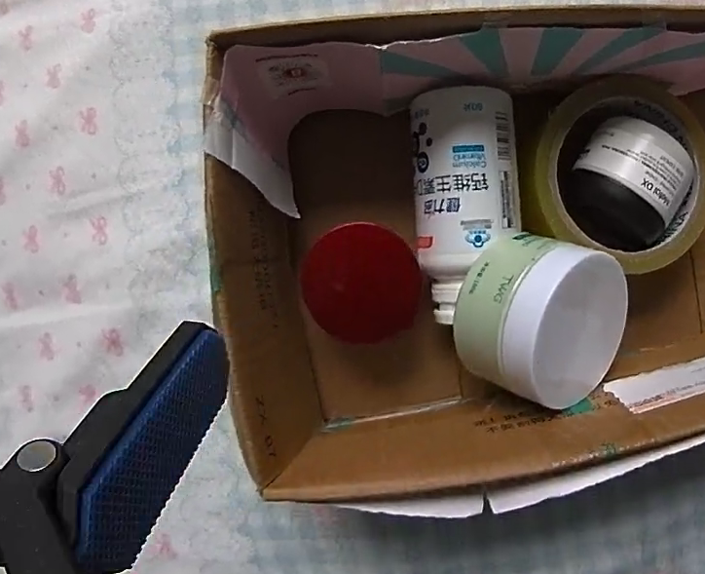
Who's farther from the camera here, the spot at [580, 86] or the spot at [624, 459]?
the spot at [580, 86]

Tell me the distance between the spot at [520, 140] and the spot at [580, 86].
4cm

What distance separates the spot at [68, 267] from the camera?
32cm

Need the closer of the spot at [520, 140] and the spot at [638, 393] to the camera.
the spot at [638, 393]

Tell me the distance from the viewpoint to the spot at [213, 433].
32cm

